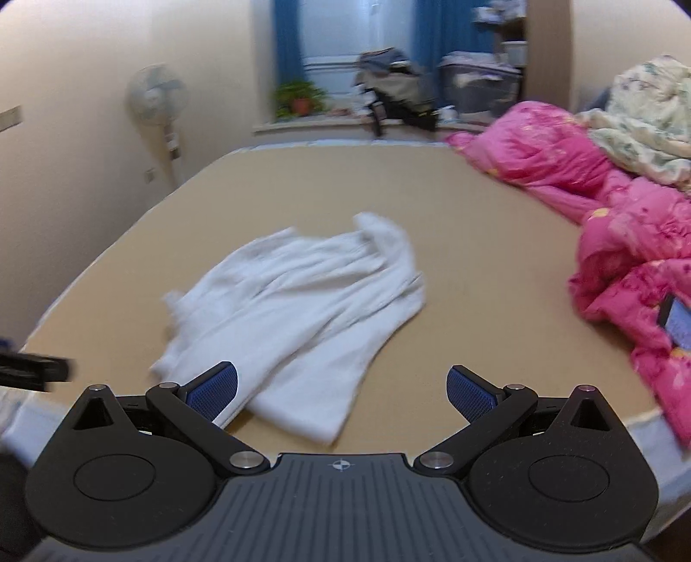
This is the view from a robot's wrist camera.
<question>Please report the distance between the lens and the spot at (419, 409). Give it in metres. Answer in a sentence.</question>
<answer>The depth is 0.35 meters.</answer>
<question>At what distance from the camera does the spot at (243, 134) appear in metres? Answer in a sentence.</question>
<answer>I'd estimate 1.96 meters.</answer>
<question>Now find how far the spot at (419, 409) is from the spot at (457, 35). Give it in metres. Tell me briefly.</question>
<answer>Approximately 2.70 meters.</answer>
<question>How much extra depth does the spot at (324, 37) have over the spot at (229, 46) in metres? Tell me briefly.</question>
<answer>Around 0.52 meters, I think.</answer>
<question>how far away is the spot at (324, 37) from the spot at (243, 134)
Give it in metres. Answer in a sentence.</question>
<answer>I get 1.16 meters.</answer>
